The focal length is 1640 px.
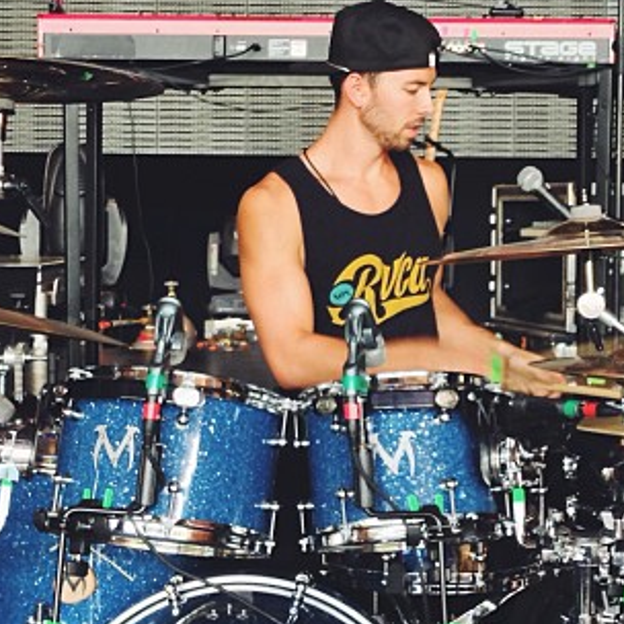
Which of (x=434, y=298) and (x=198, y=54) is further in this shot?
(x=198, y=54)

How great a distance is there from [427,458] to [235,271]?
158 inches

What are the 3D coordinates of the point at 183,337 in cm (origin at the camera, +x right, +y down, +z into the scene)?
(-20, 4, 252)

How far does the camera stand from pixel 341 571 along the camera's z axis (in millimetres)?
2609

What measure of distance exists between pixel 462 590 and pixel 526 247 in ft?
1.82

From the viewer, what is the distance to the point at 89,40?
15.7 ft

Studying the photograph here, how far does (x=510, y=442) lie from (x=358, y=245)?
2.67 ft

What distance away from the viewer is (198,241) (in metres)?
7.62

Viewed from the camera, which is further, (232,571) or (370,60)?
(370,60)

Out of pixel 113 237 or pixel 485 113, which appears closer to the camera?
pixel 113 237

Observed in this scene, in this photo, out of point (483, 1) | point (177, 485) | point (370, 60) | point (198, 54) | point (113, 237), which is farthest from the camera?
point (483, 1)

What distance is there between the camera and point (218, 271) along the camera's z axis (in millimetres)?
6594

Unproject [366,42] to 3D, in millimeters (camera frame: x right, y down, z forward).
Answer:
(112, -554, 3367)

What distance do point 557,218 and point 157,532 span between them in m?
3.40

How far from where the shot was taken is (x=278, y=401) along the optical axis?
8.69ft

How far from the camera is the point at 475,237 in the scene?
7598 millimetres

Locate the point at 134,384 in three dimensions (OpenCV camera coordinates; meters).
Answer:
(-0.28, 0.11, 2.57)

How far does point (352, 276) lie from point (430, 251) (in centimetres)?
25

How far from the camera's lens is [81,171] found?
5187 millimetres

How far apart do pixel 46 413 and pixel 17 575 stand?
0.87ft

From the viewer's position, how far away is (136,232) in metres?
7.62

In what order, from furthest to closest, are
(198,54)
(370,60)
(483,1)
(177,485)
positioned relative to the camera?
(483,1) → (198,54) → (370,60) → (177,485)

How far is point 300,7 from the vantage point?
7757mm
